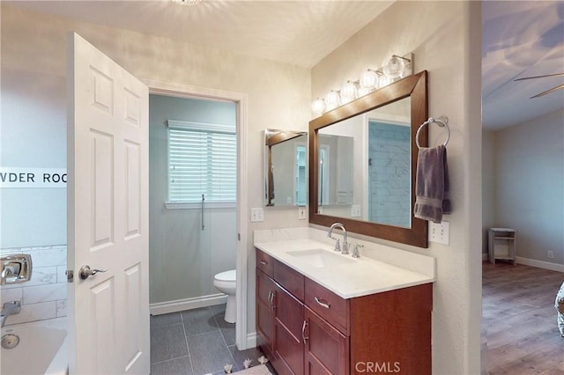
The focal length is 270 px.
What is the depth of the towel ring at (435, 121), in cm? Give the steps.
Opposite edges: (415, 133), (450, 133)
True span ≈ 17.1 cm
Span in the image = 450 - 415 = 35 px
Depth = focal length · true span / span in the image = 270 · 17.1 / 35 = 131.9 cm
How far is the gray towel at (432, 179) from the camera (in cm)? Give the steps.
Opposite edges: (440, 145), (436, 223)
True span ≈ 37.2 cm
Span in the image = √((440 - 436)² + (223 - 145)²) = 78 px
Depth = focal length · true span / span in the image = 270 · 37.2 / 78 = 128.8 cm
